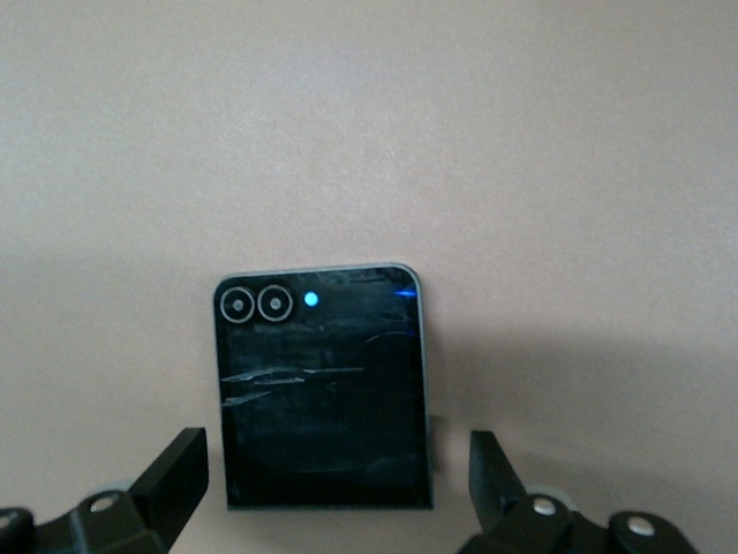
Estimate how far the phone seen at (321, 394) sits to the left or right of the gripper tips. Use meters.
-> 0.007m left
